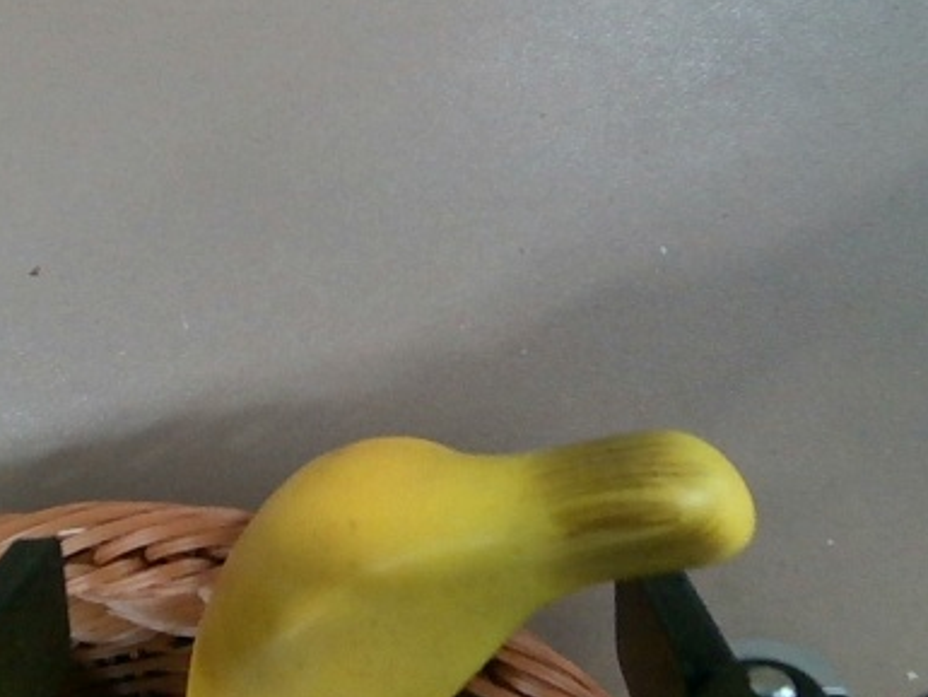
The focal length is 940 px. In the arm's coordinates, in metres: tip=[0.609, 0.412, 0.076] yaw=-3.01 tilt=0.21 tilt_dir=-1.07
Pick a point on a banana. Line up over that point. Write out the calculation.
Banana: pixel (437, 594)
Going straight down, the gripper lands at: (342, 551)
Error right in the image ~ 0.018 m
Error up in the image ~ 0.006 m (measured in the arm's xy plane; from this camera angle, the point appears below the landing spot)
Image right, in the arm's axes = (cos(yaw), sin(yaw)) = (cos(-3.01), sin(-3.01)) = (-0.991, -0.131)
Image up, in the arm's axes = (-sin(yaw), cos(yaw)) = (0.131, -0.991)
Move = error right * image right + error up * image up = 0.018 * (-0.991, -0.131) + 0.006 * (0.131, -0.991) = (-0.017, -0.008) m
New position = tip + move = (0.609, 0.412) + (-0.017, -0.008) = (0.592, 0.404) m
Distance to move = sqrt((-0.017)**2 + (-0.008)**2) = 0.019 m
Lined up before moving (within 0.02 m)? 0.019 < 0.02, so yes
